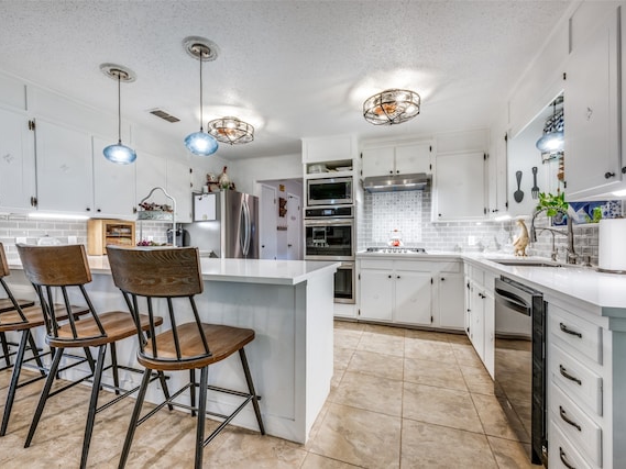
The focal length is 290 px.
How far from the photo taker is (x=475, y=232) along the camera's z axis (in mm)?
3569

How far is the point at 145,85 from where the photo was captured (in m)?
2.43

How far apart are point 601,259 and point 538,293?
0.68 m

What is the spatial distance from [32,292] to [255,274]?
2112 millimetres

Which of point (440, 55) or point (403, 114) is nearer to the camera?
point (440, 55)

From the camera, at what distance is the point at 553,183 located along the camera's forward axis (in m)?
2.31

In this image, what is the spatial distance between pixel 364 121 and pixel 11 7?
109 inches

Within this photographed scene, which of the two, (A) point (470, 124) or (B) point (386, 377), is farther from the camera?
(A) point (470, 124)

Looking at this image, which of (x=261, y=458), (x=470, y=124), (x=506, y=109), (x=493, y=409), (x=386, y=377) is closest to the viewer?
(x=261, y=458)

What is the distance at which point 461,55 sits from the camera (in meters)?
2.02

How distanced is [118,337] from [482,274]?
2.49 meters

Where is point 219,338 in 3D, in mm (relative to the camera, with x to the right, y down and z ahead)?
(-448, 500, 1364)

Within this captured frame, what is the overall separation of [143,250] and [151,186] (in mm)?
2841

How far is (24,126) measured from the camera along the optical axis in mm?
2341

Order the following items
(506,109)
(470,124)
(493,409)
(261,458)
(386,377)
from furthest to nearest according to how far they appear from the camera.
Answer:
1. (470,124)
2. (506,109)
3. (386,377)
4. (493,409)
5. (261,458)

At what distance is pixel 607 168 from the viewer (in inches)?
51.4

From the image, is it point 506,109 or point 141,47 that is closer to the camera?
point 141,47

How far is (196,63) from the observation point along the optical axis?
2.13 m

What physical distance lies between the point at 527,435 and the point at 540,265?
1.37 metres

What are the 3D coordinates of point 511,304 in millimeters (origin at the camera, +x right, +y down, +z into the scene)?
(1063, 378, 1530)

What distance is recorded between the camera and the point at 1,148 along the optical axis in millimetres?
2201

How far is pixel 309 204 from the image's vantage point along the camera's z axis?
3770 mm

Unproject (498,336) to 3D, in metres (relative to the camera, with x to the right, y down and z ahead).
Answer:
(1.16, 0.64, 1.77)
